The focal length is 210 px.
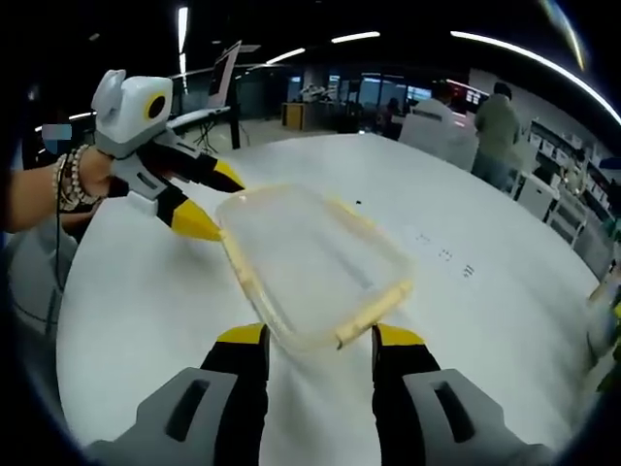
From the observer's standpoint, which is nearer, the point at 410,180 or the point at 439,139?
the point at 410,180

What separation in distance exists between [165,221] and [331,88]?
5.716m

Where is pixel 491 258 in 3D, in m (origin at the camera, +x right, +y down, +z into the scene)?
(0.281, 0.036, 0.246)

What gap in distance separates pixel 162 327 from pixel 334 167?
46.6 centimetres

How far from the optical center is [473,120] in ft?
4.653

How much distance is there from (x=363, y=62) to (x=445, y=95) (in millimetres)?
3093

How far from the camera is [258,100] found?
169.44 inches

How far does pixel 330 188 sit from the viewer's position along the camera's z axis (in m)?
0.383

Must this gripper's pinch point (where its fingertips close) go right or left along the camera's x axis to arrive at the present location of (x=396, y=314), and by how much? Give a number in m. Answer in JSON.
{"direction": "right", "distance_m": 0.065}

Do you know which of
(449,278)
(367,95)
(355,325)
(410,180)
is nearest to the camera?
(355,325)

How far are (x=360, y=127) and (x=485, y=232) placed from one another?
16.010ft

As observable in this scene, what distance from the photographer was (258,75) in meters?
3.884

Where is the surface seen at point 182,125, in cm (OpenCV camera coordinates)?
(-41.8, -34.1, 46.0)

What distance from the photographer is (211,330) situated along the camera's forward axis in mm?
156

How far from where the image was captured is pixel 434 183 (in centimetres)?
46.3

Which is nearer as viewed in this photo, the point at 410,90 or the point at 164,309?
the point at 164,309

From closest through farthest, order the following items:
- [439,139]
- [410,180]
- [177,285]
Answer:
[177,285] → [410,180] → [439,139]

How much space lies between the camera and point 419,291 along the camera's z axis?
203 millimetres

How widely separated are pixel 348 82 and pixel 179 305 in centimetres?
564.6

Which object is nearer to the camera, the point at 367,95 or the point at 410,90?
the point at 410,90

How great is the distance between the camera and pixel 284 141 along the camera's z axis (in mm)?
699

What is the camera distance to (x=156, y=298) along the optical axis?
0.171 meters

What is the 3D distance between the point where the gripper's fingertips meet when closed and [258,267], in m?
0.102

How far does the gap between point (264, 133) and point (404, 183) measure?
4.296m

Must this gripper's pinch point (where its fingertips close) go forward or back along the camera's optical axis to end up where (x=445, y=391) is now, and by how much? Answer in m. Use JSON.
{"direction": "back", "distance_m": 0.082}

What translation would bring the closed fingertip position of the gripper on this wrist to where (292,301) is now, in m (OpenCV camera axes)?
(-0.034, 0.001, 0.044)

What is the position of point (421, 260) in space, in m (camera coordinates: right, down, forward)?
(0.132, 0.031, 0.241)
